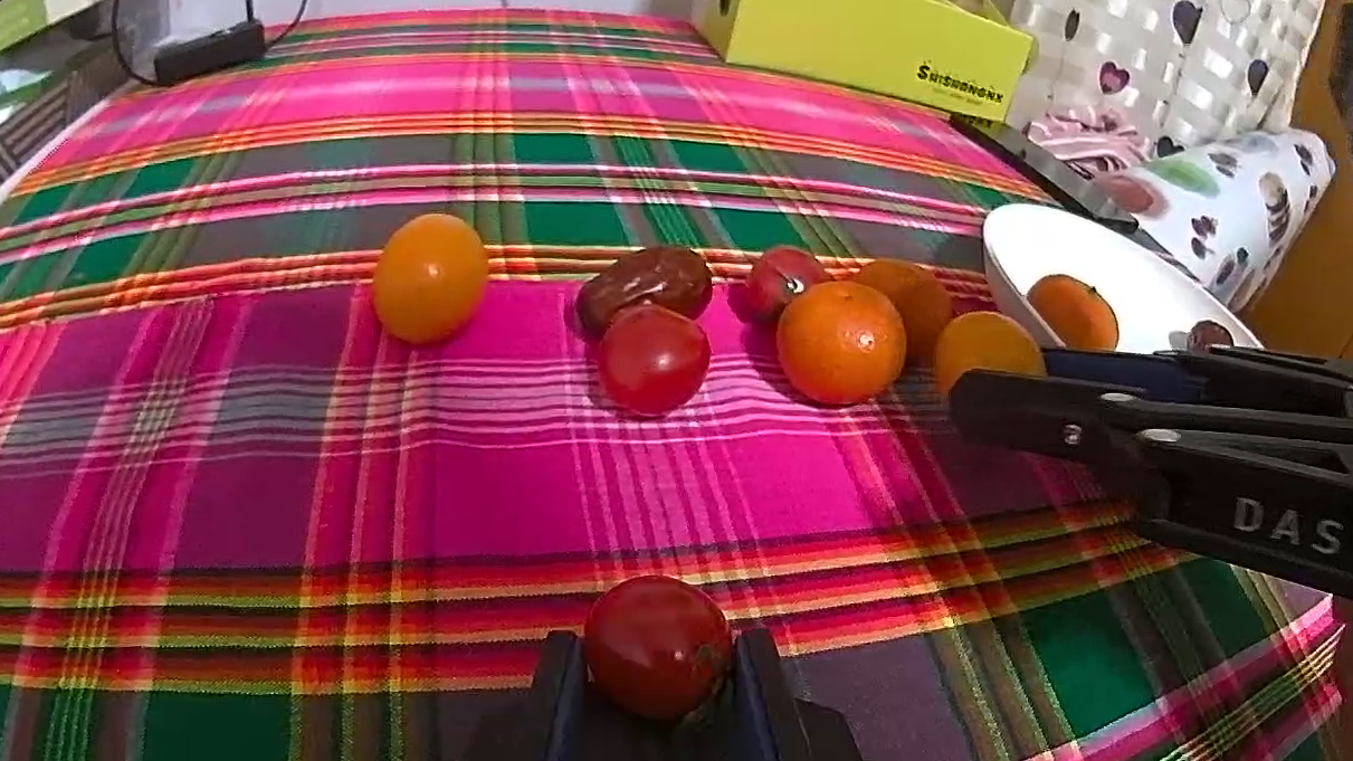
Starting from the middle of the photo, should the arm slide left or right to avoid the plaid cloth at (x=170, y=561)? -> right
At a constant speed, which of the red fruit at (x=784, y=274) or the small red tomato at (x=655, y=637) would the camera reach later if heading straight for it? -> the red fruit
